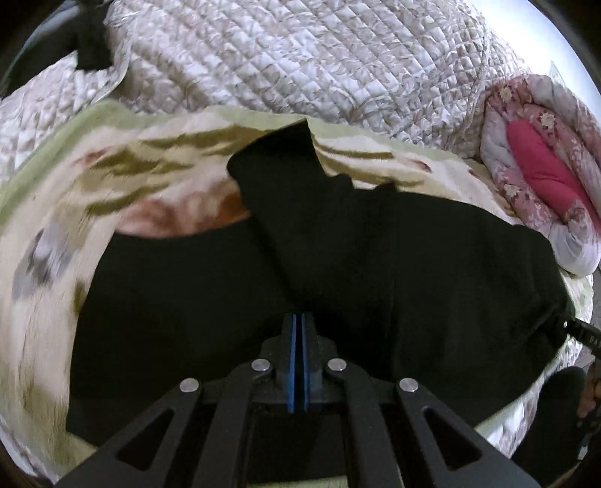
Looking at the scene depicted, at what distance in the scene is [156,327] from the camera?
0.116 m

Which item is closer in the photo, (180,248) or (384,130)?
(180,248)

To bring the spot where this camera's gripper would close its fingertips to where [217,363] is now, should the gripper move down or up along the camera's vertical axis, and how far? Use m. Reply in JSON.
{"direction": "down", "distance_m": 0.023}

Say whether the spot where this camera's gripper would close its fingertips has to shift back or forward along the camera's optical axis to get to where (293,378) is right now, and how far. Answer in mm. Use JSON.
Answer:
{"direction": "back", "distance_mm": 57}

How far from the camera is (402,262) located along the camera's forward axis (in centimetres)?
15.7

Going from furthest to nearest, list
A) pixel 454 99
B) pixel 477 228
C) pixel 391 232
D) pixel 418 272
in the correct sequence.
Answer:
1. pixel 454 99
2. pixel 477 228
3. pixel 391 232
4. pixel 418 272

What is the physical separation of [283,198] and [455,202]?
0.201 meters

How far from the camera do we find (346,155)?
296 millimetres

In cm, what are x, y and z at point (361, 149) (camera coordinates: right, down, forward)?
(9.5, -15.9, 30.4)

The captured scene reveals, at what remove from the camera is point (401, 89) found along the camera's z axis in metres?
0.328

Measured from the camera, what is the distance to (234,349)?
11.7 centimetres

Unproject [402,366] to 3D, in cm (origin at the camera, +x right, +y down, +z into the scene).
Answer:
(5.6, 5.8, 10.4)

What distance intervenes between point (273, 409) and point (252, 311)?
7.3 cm

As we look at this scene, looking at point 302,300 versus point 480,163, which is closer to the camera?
point 302,300

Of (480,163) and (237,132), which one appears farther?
(480,163)

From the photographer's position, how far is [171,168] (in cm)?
20.7

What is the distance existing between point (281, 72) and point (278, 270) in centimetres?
37.0

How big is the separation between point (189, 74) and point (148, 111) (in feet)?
0.383

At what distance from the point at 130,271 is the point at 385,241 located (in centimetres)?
18.9

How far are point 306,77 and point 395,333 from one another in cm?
42.0

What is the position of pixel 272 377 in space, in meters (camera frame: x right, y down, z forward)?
(-0.009, 0.043, 0.075)

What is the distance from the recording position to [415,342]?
115 mm

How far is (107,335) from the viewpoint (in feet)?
0.337

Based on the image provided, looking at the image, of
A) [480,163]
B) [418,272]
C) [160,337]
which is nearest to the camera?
[160,337]

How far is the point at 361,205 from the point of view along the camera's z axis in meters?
0.187

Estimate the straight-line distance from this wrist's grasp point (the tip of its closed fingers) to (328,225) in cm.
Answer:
7.3

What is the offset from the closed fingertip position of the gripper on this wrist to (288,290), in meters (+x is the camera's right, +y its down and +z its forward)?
(-0.005, -0.014, 0.011)
